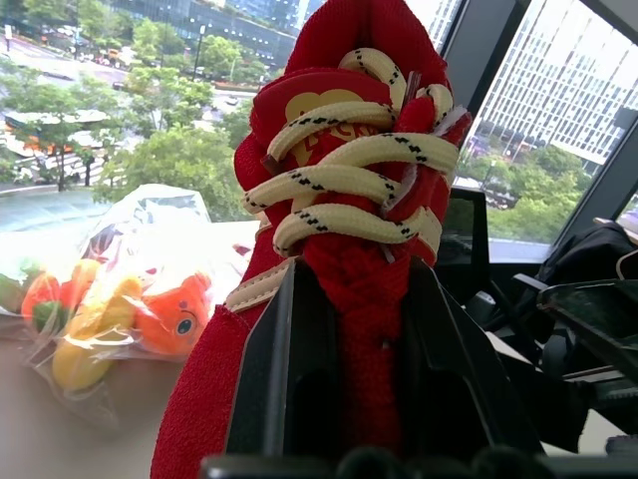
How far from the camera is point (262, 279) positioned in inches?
3.78

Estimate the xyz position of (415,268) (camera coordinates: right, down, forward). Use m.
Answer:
(0.019, 0.006, 0.079)

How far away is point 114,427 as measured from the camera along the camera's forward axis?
0.271m

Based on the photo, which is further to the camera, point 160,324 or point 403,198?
point 160,324

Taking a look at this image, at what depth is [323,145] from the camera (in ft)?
0.289

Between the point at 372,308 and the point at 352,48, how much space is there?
7.2cm

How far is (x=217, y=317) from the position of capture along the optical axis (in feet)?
0.339

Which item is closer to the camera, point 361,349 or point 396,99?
point 361,349

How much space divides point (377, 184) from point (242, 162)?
0.166 feet

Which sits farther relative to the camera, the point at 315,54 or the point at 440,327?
the point at 315,54

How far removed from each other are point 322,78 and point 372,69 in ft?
0.042

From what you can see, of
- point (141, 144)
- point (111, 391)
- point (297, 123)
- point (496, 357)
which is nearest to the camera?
point (496, 357)

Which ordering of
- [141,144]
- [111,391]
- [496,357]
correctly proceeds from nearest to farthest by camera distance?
1. [496,357]
2. [111,391]
3. [141,144]

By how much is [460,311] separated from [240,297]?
0.055m

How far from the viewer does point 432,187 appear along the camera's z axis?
8.1 cm

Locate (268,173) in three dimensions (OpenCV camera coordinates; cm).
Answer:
(-1.3, -1.7, 10.0)

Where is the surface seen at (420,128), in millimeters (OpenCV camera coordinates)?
(21, -23, 81)

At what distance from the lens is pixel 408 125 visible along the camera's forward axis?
0.268ft

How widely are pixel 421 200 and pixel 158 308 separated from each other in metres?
0.288

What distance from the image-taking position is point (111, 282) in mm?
320

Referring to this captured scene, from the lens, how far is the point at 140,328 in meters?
0.307

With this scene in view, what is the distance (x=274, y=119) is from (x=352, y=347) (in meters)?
0.064

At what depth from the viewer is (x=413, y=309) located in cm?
6.7
